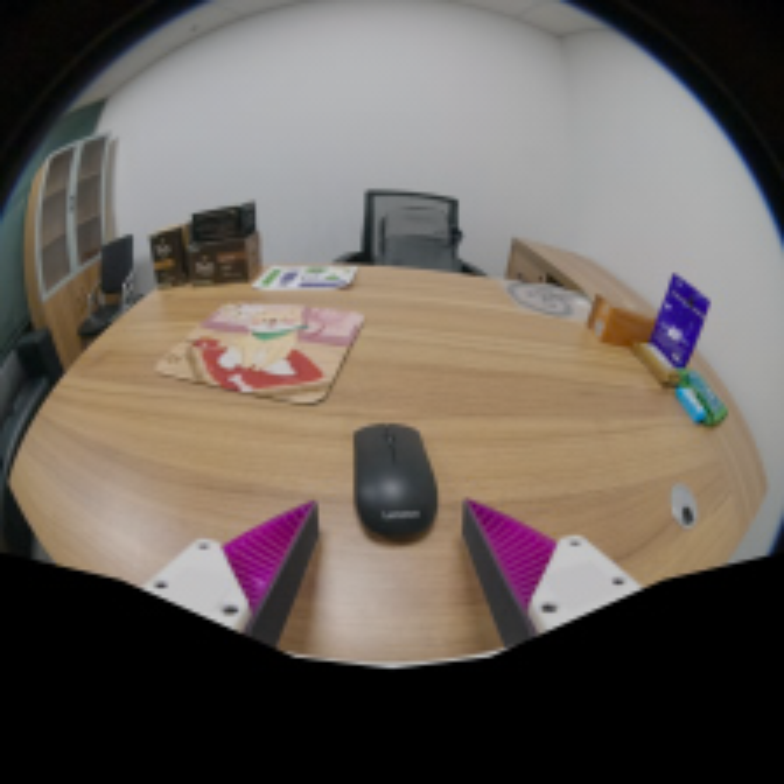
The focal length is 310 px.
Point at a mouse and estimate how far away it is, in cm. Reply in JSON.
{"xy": [397, 495], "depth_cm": 19.8}
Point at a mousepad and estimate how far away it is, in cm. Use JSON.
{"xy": [281, 351], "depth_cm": 36.5}
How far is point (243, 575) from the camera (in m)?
0.084
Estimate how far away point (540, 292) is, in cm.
62.8
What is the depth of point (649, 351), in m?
0.428
